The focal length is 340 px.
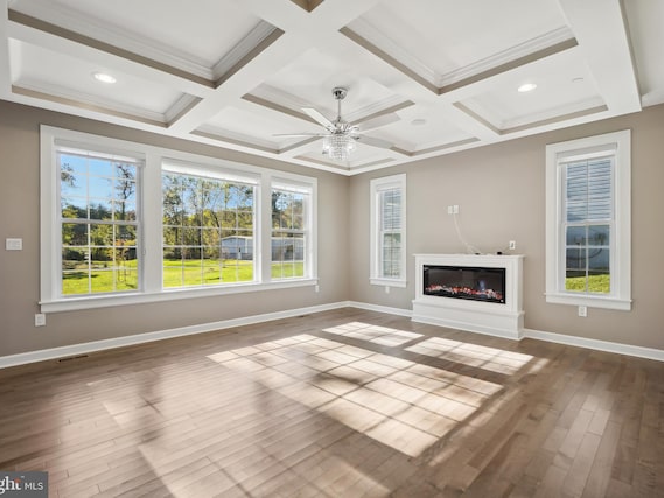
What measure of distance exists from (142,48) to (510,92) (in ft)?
11.7

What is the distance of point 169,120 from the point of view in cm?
426

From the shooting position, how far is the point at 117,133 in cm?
435

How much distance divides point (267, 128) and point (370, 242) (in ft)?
9.81

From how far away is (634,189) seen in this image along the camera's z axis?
3826 millimetres

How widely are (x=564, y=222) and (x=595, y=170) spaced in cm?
71

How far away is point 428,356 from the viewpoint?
3.92 meters

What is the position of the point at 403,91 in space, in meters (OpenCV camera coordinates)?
(0.68, -1.50, 3.27)

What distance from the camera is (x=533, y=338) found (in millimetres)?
4589

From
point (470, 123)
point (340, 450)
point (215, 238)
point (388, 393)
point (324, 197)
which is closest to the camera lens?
point (340, 450)

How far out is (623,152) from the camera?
3885mm

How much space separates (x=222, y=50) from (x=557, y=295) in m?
4.75

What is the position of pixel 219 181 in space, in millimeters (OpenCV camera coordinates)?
(-1731, -1049, 5388)

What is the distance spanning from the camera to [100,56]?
2.77 m

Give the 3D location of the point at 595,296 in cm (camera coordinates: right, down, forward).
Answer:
(324, 59, 414)

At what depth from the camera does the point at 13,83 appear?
134 inches

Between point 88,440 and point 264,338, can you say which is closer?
point 88,440

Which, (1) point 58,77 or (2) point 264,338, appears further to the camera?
(2) point 264,338

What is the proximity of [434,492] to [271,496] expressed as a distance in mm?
830

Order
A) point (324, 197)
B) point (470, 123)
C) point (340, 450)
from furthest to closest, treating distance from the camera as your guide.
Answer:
1. point (324, 197)
2. point (470, 123)
3. point (340, 450)

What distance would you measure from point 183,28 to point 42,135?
241cm

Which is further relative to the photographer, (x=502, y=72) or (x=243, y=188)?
(x=243, y=188)

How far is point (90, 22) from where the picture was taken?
2.56 metres
